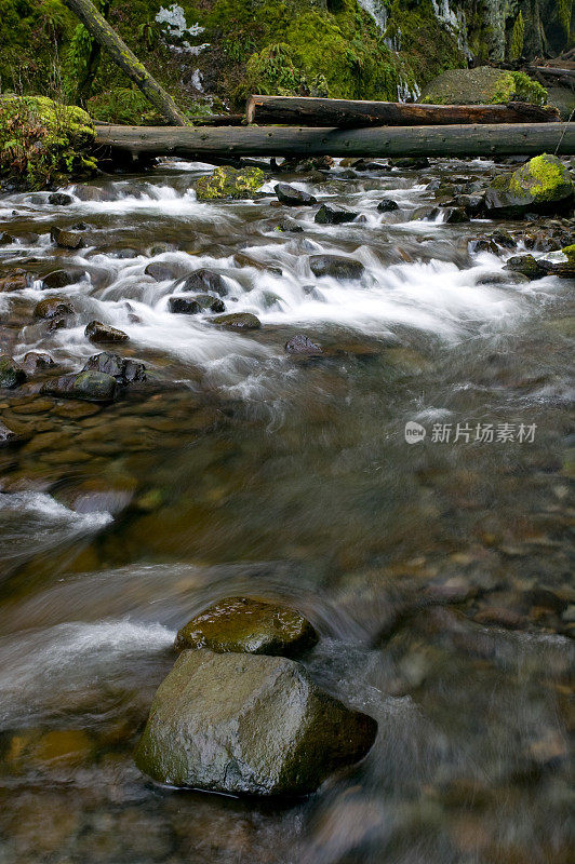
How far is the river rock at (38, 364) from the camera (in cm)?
485.9
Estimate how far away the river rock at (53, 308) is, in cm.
578.1
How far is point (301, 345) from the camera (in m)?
5.50
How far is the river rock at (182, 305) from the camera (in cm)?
614.5
